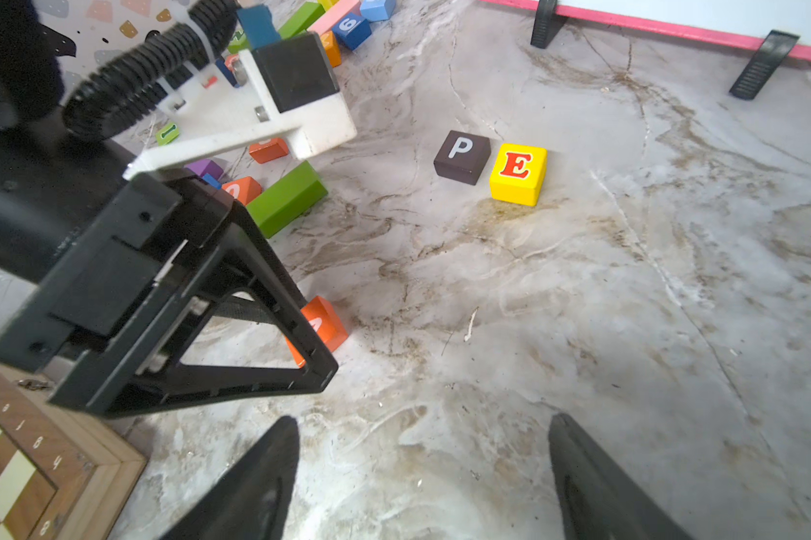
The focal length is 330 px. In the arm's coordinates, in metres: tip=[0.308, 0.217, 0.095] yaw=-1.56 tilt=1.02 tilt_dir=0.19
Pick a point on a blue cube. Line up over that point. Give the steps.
Blue cube: at (377, 5)
Spot straight below the gripper: (473, 441)
Offset right in the image ≈ -0.068 m
Offset up in the image ≈ 0.368 m
Image right, in the arm's axes = (cos(yaw), sin(yaw)) = (cos(-1.56), sin(-1.56)) = (0.011, -1.000)
Image up, in the arm's axes = (-sin(yaw), cos(yaw)) = (1.000, 0.011)
Move = offset right × image right + offset up × image up = -0.068 × (0.011, -1.000) + 0.368 × (1.000, 0.011) = (0.367, 0.072) m
Goal = tip + move = (0.308, 0.217) + (0.367, 0.072) = (0.675, 0.289) m
Length of the move = √(0.367² + 0.072²) = 0.374 m
Already lined up (within 0.02 m)? 0.374 ≥ 0.02, so no
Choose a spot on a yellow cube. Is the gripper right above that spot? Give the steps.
Yellow cube: at (517, 176)
Spot straight below the gripper: (473, 441)
Offset right in the image ≈ 0.039 m
Offset up in the image ≈ 0.130 m
Image right, in the arm's axes = (cos(yaw), sin(yaw)) = (cos(-1.56), sin(-1.56)) = (0.011, -1.000)
Image up, in the arm's axes = (-sin(yaw), cos(yaw)) = (1.000, 0.011)
Move = offset right × image right + offset up × image up = 0.039 × (0.011, -1.000) + 0.130 × (1.000, 0.011) = (0.130, -0.038) m
Goal = tip + move = (0.308, 0.217) + (0.130, -0.038) = (0.438, 0.179) m
Length of the move = √(0.130² + (-0.038)²) = 0.135 m
Lined up (within 0.02 m)? 0.135 ≥ 0.02, so no
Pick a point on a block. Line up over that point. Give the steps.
Block: at (462, 157)
Spot straight below the gripper: (473, 441)
Offset right in the image ≈ 0.007 m (as if seen from straight overhead; perspective puts the point's pixel left of the landing spot)
Offset up in the image ≈ 0.156 m
Image right, in the arm's axes = (cos(yaw), sin(yaw)) = (cos(-1.56), sin(-1.56)) = (0.011, -1.000)
Image up, in the arm's axes = (-sin(yaw), cos(yaw)) = (1.000, 0.011)
Move = offset right × image right + offset up × image up = 0.007 × (0.011, -1.000) + 0.156 × (1.000, 0.011) = (0.156, -0.005) m
Goal = tip + move = (0.308, 0.217) + (0.156, -0.005) = (0.464, 0.212) m
Length of the move = √(0.156² + (-0.005)²) = 0.156 m
Already lined up (within 0.02 m)? 0.156 ≥ 0.02, so no
